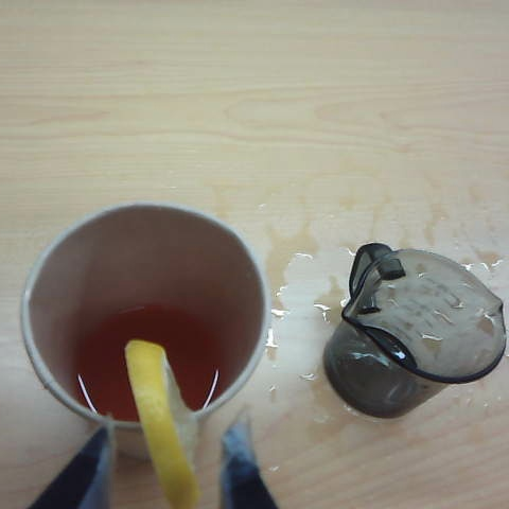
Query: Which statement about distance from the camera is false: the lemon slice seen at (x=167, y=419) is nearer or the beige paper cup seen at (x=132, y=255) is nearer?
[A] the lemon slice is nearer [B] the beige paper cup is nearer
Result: B
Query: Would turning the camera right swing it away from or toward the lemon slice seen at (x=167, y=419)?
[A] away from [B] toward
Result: A
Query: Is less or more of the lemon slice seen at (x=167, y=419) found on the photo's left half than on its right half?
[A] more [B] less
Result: A
